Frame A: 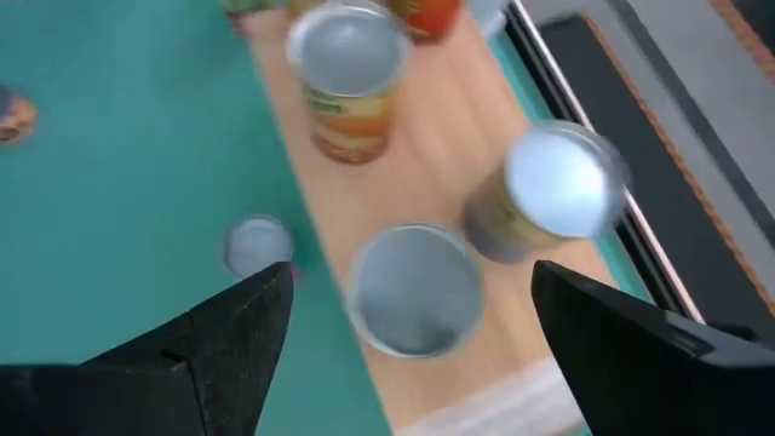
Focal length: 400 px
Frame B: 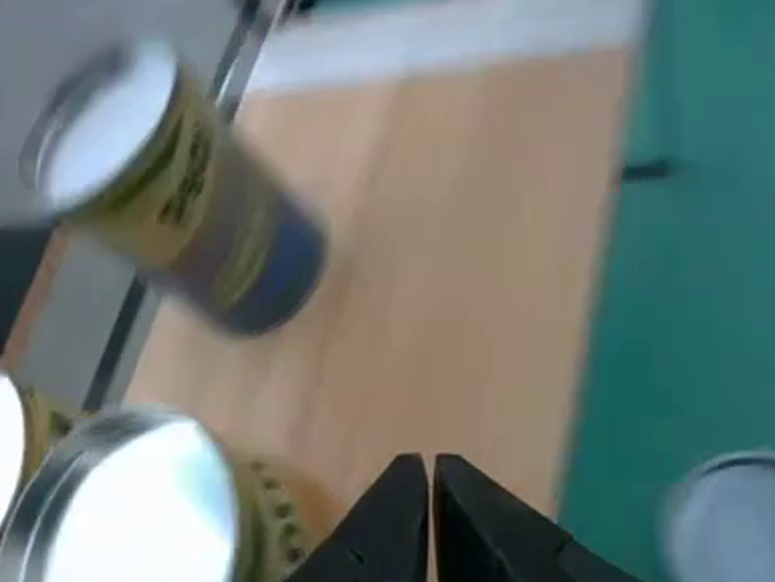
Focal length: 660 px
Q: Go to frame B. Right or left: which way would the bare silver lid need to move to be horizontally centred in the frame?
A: right
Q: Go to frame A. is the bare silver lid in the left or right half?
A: right
